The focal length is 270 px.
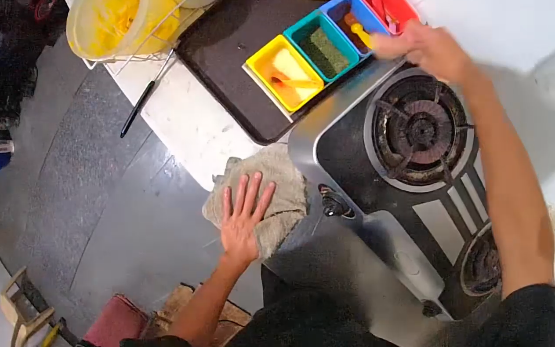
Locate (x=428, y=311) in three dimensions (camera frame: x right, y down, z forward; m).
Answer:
(0.371, 0.352, 0.538)

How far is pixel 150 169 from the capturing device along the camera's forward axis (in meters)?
1.32

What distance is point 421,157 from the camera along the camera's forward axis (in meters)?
0.43

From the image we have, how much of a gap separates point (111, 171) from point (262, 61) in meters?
1.29

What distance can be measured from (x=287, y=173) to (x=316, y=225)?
124 millimetres

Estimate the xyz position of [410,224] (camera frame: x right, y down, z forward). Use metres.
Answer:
(0.251, 0.096, 0.464)

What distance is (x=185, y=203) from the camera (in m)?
1.34

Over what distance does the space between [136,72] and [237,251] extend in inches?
17.86

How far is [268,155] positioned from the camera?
0.51 metres

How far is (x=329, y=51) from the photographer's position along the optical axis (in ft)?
1.65

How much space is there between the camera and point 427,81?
0.40m

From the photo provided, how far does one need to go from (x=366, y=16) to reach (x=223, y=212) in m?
0.48

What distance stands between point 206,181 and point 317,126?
0.888 ft

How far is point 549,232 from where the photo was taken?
0.566 ft

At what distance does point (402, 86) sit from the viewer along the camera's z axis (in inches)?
16.02

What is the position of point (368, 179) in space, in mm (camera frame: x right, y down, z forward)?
(156, 10, 447)

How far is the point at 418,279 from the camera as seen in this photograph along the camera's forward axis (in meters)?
0.50
